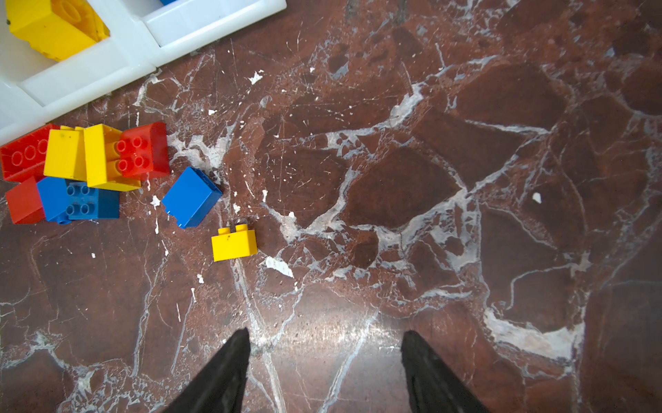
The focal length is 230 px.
Which direction, left or right, would the small yellow brick at (x=233, y=242) travel in this view if relocated to the gripper's other side? Answer in JSON.
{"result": "right"}

Suppose the lone blue brick at (x=191, y=196) gets bumped leftward in the photo. Does that move it toward the centre? Answer in JSON.
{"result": "no"}

If this picture were projected onto a screen, which side would the lone blue brick at (x=191, y=196) be on for the audience in front: left or right? Answer in JSON.
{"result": "left"}

